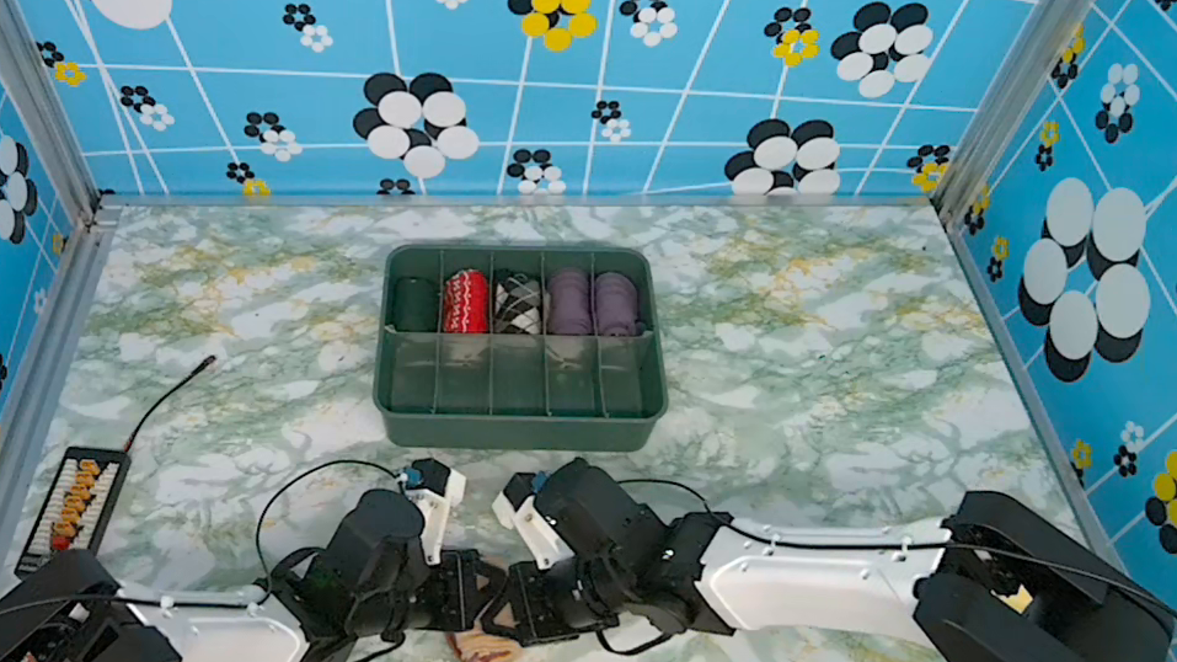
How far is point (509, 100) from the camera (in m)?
1.155
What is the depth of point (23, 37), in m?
1.057
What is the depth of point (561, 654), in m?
0.854
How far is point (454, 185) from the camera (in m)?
1.251
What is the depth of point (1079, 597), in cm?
47.4
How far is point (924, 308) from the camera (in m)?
1.111
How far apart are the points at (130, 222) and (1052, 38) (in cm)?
114.3
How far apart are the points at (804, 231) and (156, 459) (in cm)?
85.0
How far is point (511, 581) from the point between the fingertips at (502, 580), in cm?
9.9
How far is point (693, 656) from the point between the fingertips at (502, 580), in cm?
19.1
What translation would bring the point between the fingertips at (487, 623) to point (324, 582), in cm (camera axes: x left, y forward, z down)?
13.2, -14.7, -8.7
